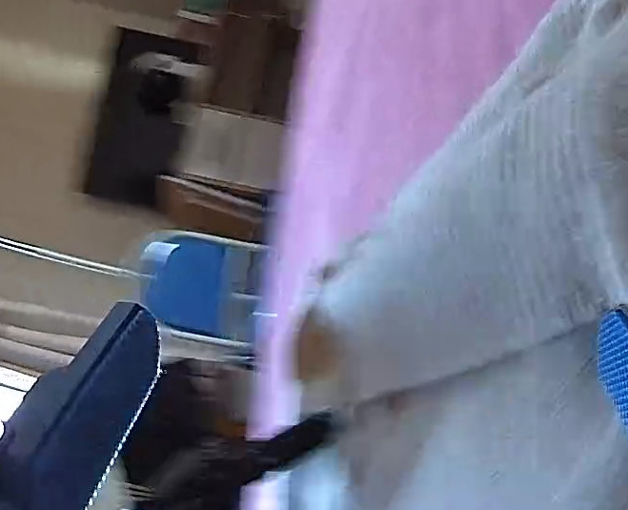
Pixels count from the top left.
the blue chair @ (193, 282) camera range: 1.81 m
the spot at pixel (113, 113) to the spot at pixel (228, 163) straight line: 0.73 m
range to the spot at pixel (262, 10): 2.25 m
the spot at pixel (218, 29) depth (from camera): 2.25 m
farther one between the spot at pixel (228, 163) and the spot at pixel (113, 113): The spot at pixel (113, 113)
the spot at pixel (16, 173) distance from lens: 2.43 m
